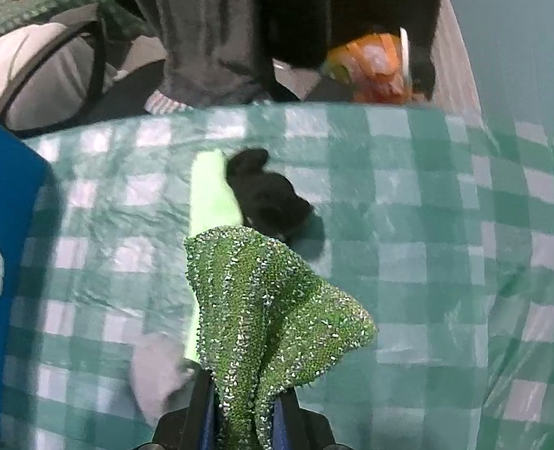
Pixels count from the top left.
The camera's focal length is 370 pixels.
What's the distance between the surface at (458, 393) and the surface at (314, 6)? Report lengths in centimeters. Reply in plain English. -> Taking depth into account, the surface at (458, 393) and the surface at (314, 6) are 41.9 cm apart.
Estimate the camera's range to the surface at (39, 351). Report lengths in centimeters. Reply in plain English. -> In camera coordinates, the surface at (39, 351) has a depth of 27.1 cm.
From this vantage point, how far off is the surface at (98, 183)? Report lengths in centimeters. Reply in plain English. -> In camera coordinates, the surface at (98, 183) has a depth of 32.4 cm.
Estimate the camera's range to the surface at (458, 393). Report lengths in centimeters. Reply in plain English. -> The surface at (458, 393) sits 21.4 cm from the camera.
